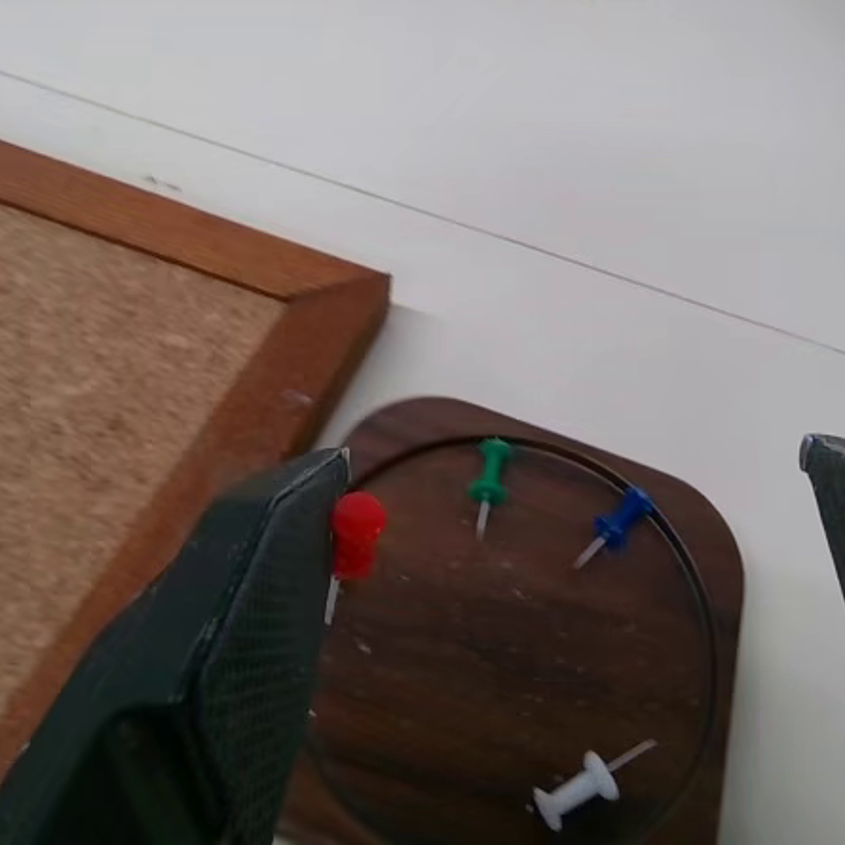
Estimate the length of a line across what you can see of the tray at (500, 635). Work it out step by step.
Actual size ~ 7.8 cm
Edges: (337, 616), (735, 663)
Size in pixels = sqrt((735 - 337)**2 + (663 - 616)**2) = 401 px
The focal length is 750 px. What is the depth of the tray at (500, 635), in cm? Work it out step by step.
Depth = focal length * actual size / size in pixels = 750 * 7.8 / 401 = 14.6 cm
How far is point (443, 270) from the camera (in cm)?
21.5
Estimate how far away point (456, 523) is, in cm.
15.4
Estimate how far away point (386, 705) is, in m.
0.130
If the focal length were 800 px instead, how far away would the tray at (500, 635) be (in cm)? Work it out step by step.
Depth = focal length * actual size / size in pixels = 800 * 7.8 / 401 = 15.6 cm
